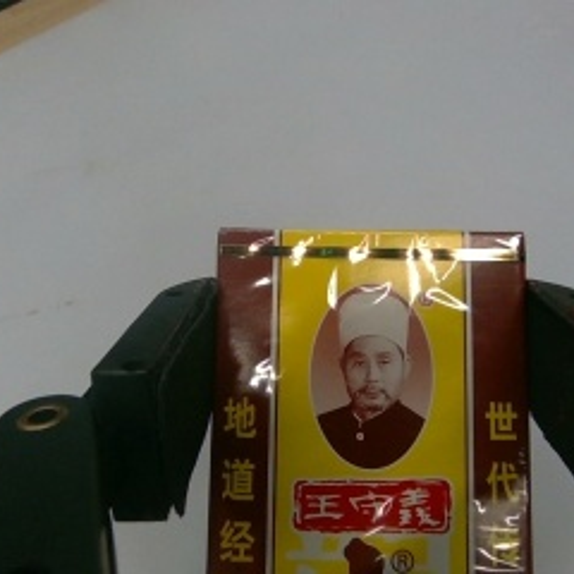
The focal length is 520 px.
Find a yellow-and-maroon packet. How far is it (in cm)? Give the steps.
Position in the image: (371, 412)
Endpoints: (216, 401), (527, 401)
Size in the image = 527 - 216 = 311 px
True size ≈ 5.6 cm
Distance = focal length × true size / size in the image = 520 × 5.6 / 311 = 9.4 cm
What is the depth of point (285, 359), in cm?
9.5
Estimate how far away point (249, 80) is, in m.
0.24
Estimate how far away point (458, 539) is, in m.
0.09
